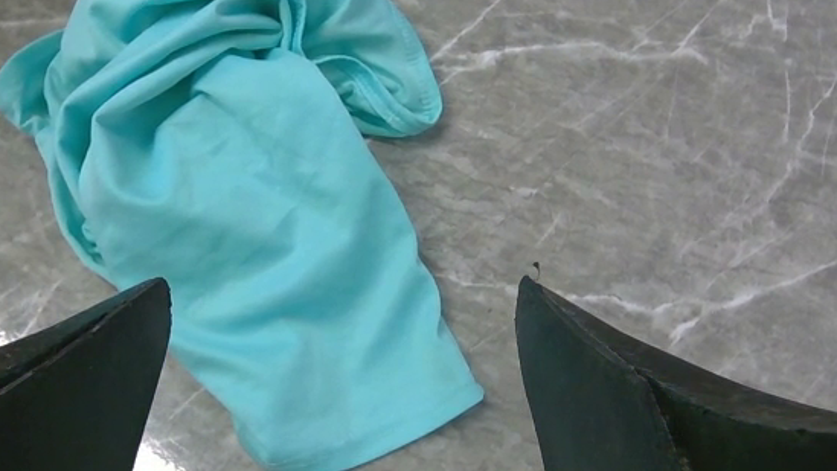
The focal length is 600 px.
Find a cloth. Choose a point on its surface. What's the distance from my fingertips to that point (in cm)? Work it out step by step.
Where the fingertips would meet: pixel (339, 295), depth ≈ 14.9 cm
Cloth: pixel (198, 105), depth ≈ 34.9 cm
Ahead = object depth - fingertip depth = 34.9 - 14.9 = 20.0 cm
Right of the fingertips ≈ -8.9 cm
Down from the fingertips ≈ -8.6 cm
Total distance = √(ahead² + right² + down²) = √(20.0² + (-8.9)² + (-8.6)²) = 23.5 cm
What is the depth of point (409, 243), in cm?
34.9
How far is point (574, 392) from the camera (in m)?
0.108
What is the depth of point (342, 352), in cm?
35.1
